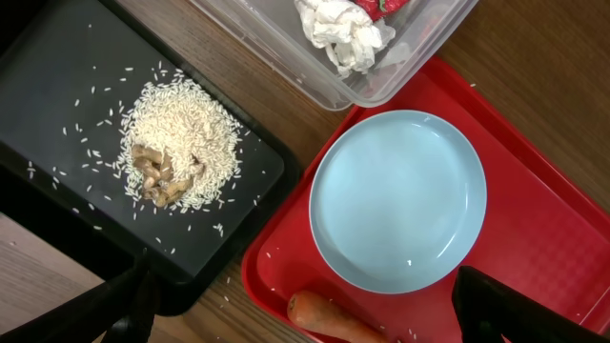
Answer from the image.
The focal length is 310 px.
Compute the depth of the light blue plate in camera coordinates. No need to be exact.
Roughly 13 inches from the viewpoint.
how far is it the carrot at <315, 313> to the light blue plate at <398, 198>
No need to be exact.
It comes to 6 inches.
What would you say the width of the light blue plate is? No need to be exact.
My estimate is 7 inches.
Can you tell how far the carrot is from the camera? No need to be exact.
The depth is 12 inches.
